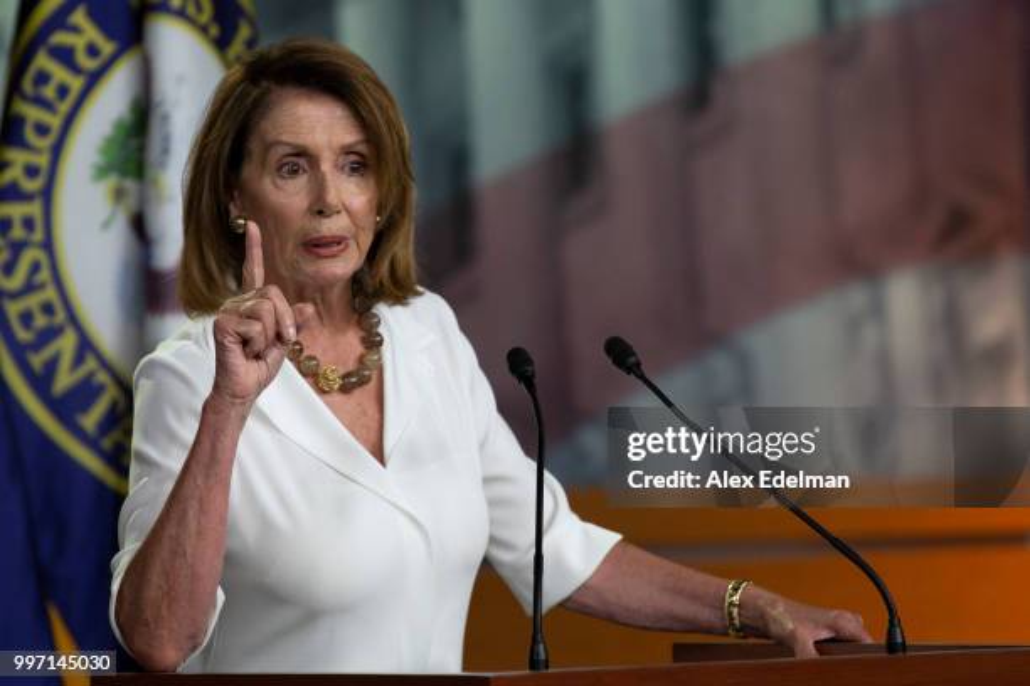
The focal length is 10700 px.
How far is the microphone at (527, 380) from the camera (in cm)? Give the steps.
Edges: (522, 347), (545, 670)
True span across the line of sight ≈ 29.5 cm
Span in pixels = √((545 − 522)² + (670 − 347)²) = 324 px
Depth = focal length × true span ÷ span in pixels = 10700 × 29.5 ÷ 324 = 974.2 cm
